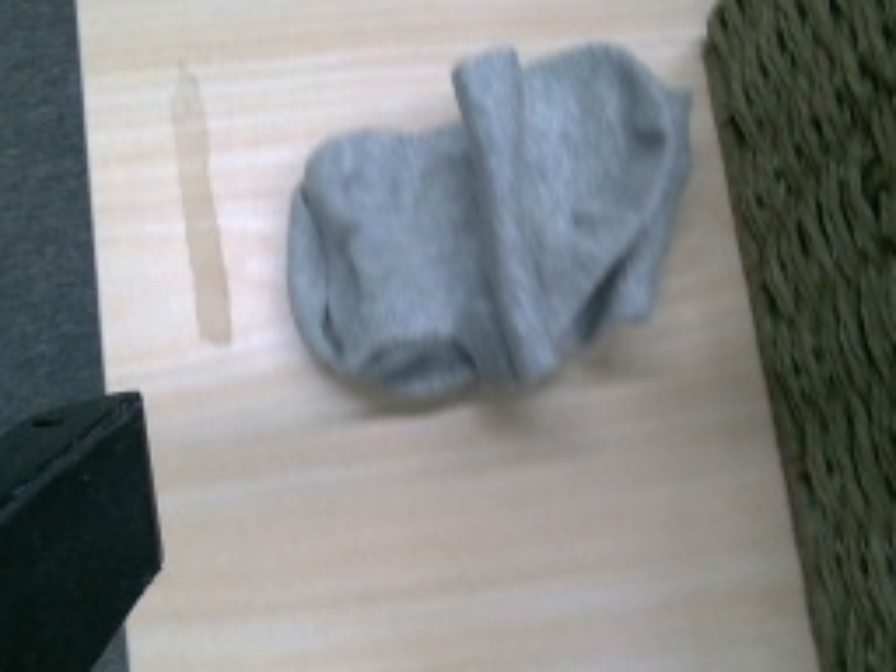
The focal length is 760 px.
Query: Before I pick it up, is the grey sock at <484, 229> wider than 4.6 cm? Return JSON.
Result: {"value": true}
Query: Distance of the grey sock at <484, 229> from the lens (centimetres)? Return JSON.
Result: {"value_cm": 19.6}
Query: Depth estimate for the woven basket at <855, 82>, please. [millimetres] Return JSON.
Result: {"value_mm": 168}
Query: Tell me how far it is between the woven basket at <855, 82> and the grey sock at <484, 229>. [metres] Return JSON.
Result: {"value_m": 0.091}
